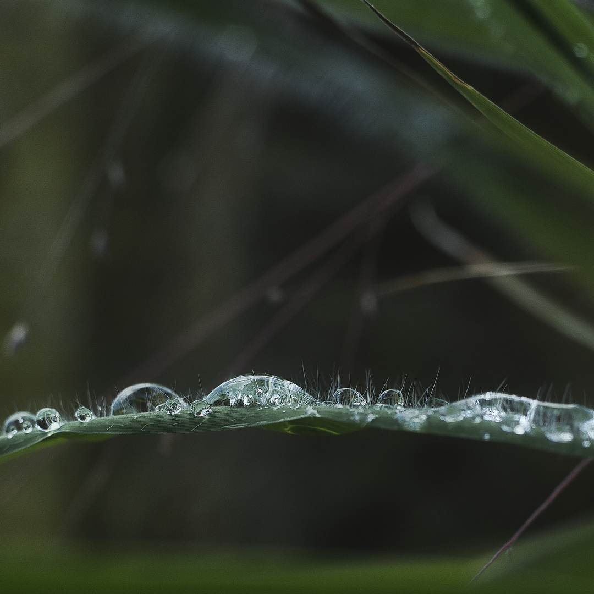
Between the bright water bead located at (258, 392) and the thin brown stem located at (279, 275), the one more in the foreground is the bright water bead.
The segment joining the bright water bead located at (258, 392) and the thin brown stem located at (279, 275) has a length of 3.4 centimetres.
